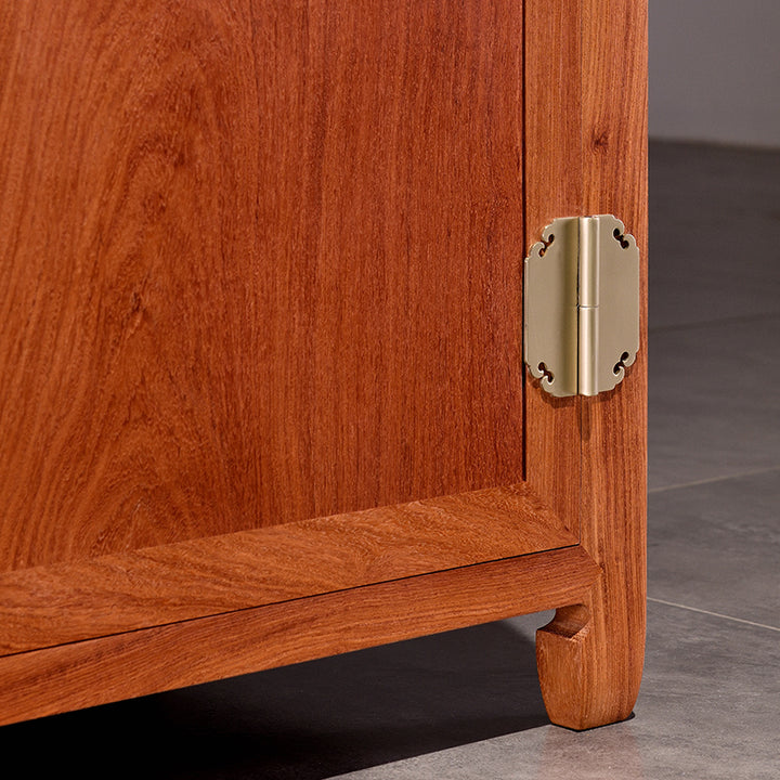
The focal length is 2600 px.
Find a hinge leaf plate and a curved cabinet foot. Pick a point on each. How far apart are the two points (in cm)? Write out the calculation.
Hinge leaf plate: at (582, 306), depth ≈ 112.2 cm
Curved cabinet foot: at (592, 661), depth ≈ 115.9 cm
Offset in the image plane ≈ 15.7 cm
Depth offset = 115.9 - 112.2 = 3.7 cm
Straight-line distance = √(offset in the image plane² + depth offset²) = √(15.7² + 3.7²) = 16.1 cm
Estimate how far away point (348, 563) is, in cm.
107.7
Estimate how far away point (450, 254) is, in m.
1.09
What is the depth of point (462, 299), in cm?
109.9
